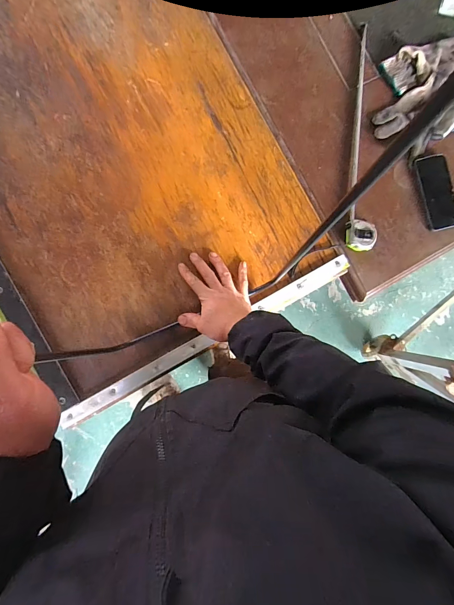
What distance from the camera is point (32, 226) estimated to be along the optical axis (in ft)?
1.980

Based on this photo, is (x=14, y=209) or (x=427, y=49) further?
(x=427, y=49)

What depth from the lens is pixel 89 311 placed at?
612 millimetres

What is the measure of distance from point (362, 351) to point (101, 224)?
1233 mm

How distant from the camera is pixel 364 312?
145.6 centimetres

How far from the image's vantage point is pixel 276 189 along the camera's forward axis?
2.138 ft

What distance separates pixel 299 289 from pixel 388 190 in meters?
0.304

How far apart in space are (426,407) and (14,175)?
2.489 feet

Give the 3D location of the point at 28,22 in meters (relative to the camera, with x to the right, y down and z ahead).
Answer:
(-0.396, -0.560, 0.623)

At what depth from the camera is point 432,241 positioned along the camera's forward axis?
681 mm

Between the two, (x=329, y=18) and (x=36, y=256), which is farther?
(x=329, y=18)

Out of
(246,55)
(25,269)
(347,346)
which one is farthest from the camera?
(347,346)

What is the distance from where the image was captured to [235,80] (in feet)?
2.155

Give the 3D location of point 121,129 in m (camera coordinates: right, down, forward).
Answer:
(-0.213, -0.349, 0.628)

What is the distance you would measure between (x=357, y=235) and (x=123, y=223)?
1.544ft

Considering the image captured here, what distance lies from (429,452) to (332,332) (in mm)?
1222

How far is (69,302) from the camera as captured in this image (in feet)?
1.985

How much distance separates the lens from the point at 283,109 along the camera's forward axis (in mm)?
659

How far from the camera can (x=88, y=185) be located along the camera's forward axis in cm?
61.8

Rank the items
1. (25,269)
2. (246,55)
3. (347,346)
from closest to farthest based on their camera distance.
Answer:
(25,269)
(246,55)
(347,346)

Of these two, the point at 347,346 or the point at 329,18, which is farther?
the point at 347,346

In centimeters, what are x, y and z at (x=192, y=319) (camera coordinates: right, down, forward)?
(-6.6, 3.2, 59.8)

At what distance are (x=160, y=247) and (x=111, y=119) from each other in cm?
27.4
